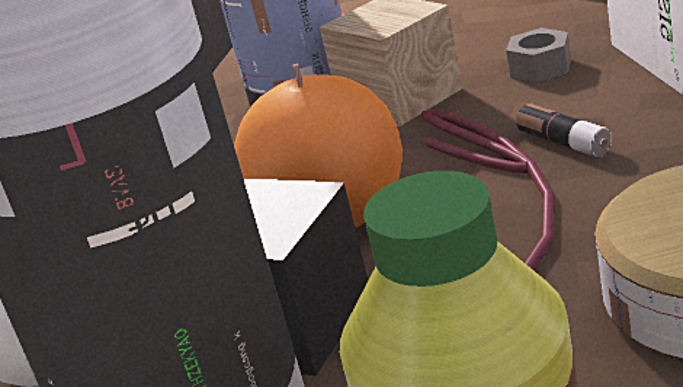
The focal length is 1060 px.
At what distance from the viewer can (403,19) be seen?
55.6 cm

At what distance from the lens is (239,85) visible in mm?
659

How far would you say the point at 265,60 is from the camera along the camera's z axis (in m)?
0.586

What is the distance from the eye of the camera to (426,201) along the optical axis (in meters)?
0.249

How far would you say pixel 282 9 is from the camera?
22.39 inches

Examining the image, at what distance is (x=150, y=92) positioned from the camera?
267 millimetres

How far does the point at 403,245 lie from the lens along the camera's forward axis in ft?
0.783

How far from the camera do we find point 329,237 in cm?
40.2

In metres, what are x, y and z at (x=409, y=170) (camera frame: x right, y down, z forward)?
(0.033, -0.011, 0.517)

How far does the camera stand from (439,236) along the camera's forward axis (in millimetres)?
236
